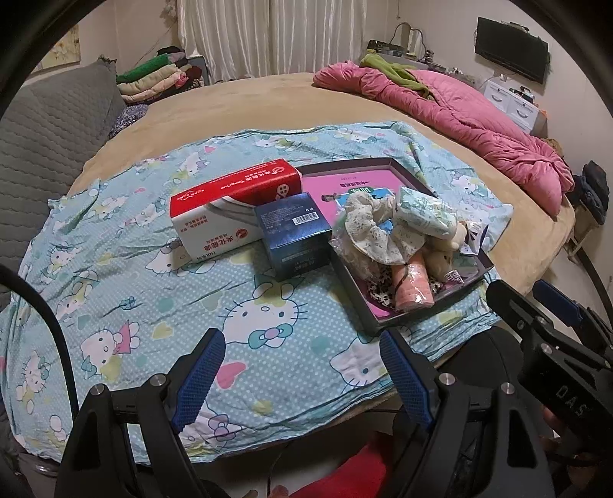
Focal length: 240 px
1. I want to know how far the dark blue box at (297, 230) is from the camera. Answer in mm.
The dark blue box at (297, 230) sits about 263 mm away.
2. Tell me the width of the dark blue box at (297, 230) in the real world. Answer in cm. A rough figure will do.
That'd be about 8 cm.
